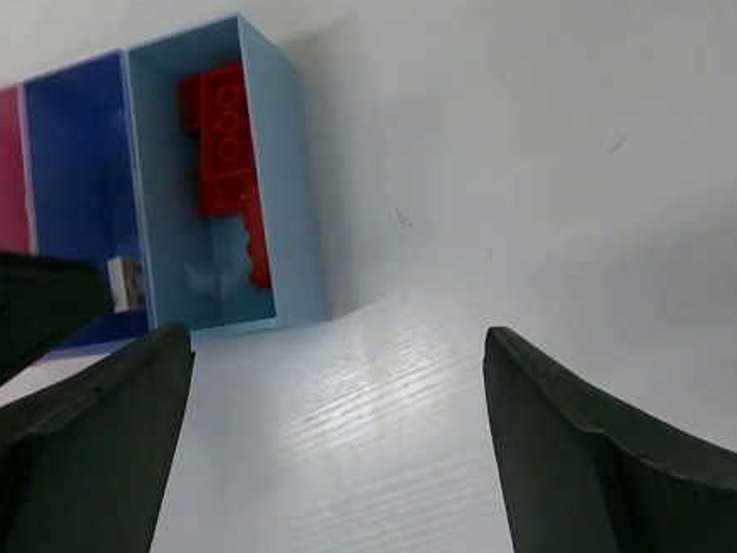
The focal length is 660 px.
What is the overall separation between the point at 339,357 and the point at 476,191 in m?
0.12

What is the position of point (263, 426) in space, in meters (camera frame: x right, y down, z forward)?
(-0.064, 0.091, 0.403)

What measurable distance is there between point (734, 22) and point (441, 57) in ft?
0.50

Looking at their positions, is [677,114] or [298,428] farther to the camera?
[298,428]

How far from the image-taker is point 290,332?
40.0 centimetres

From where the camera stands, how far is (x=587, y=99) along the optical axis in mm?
355

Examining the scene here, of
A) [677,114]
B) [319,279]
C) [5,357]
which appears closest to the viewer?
[5,357]

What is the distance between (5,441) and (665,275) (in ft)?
1.07

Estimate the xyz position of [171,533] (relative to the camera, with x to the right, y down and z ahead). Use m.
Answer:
(-0.125, 0.163, 0.418)

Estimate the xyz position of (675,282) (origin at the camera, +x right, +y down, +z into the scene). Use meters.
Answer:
(0.157, 0.003, 0.337)

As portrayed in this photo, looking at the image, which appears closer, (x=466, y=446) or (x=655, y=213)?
(x=655, y=213)

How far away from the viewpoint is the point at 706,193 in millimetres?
335

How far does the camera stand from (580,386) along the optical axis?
106mm

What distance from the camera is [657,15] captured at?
34.6 centimetres

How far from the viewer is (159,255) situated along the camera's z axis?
0.36 m

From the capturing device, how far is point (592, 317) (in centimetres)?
34.9

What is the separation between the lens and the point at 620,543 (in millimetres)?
71

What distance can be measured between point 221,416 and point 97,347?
0.09 meters

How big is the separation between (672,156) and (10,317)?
0.32 meters

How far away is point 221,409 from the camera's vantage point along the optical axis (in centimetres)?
41.2

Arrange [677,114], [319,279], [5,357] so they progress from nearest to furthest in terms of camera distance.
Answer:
[5,357] < [677,114] < [319,279]

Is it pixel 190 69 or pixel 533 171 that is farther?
pixel 190 69
